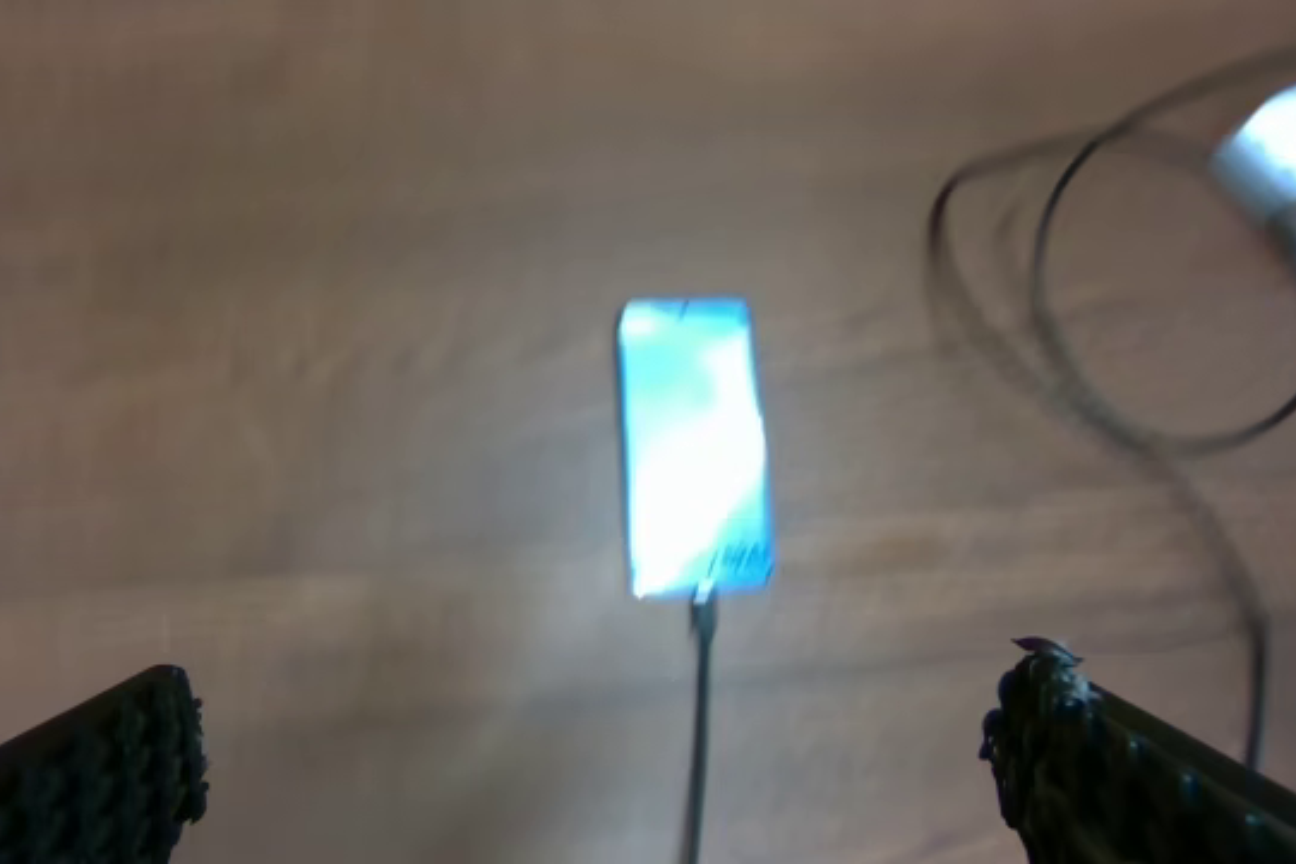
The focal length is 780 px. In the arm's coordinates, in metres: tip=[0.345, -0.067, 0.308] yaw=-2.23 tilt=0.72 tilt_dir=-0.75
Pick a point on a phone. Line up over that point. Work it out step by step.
Phone: at (694, 428)
Going straight down, the gripper lands at: (526, 654)
Offset right in the image ≈ 0.089 m
Offset up in the image ≈ 0.120 m
Image right, in the arm's axes = (cos(yaw), sin(yaw)) = (cos(-2.23), sin(-2.23)) = (-0.612, -0.790)
Image up, in the arm's axes = (-sin(yaw), cos(yaw)) = (0.790, -0.612)
Move = offset right × image right + offset up × image up = 0.089 × (-0.612, -0.790) + 0.120 × (0.790, -0.612) = (0.040, -0.144) m
Target = tip + move = (0.345, -0.067) + (0.040, -0.144) = (0.385, -0.211) m
Distance to move = √(0.040² + (-0.144)²) = 0.149 m
Lined up to begin with (within 0.02 m)? 0.149 ≥ 0.02, so no
